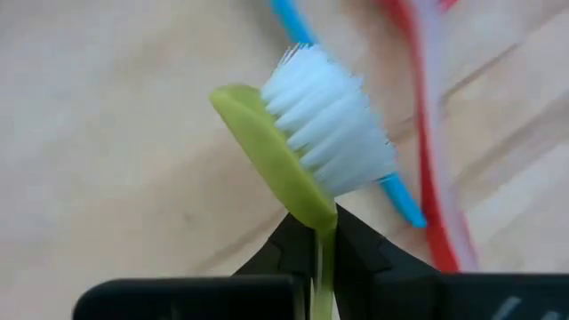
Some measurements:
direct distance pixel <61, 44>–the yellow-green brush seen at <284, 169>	144 mm
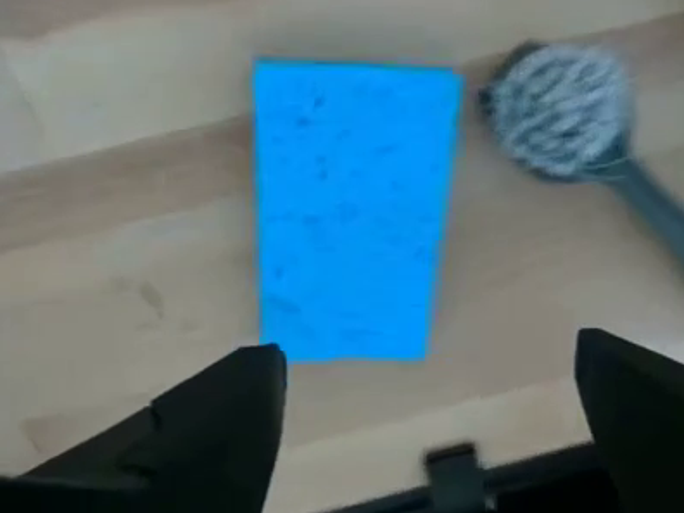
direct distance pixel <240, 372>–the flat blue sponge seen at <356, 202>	107 mm
